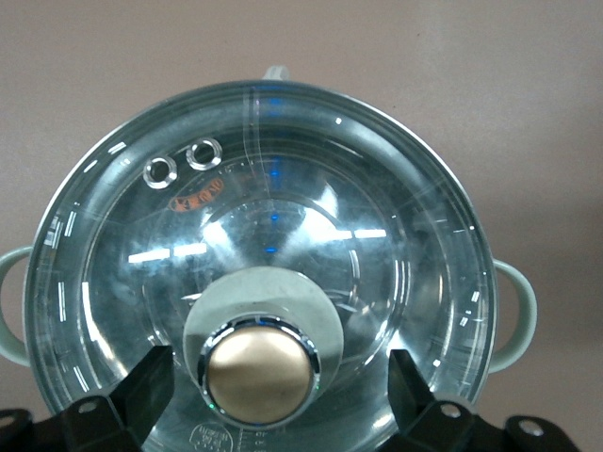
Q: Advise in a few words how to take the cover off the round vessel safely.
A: Grip the knob and lift gently.
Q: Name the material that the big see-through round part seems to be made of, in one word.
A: Glass
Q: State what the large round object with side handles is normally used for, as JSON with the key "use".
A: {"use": "cooking food"}
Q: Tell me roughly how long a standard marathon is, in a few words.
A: About 42 kilometres
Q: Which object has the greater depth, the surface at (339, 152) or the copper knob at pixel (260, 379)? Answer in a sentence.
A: From the camera's viewpoint, the farther of the surface at (339, 152) and the copper knob at pixel (260, 379) is the surface at (339, 152).
